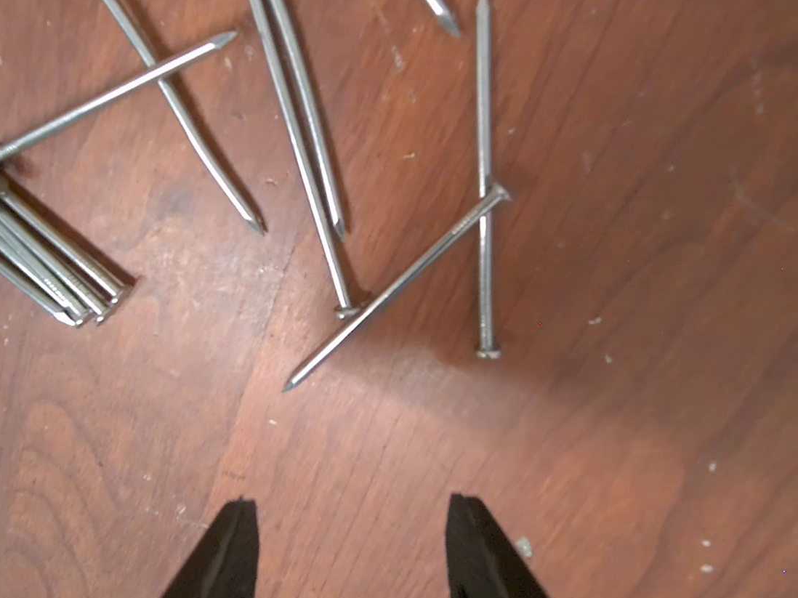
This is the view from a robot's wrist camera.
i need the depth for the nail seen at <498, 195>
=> 0.102 m
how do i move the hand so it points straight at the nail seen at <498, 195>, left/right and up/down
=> right by 0.029 m and up by 0.052 m
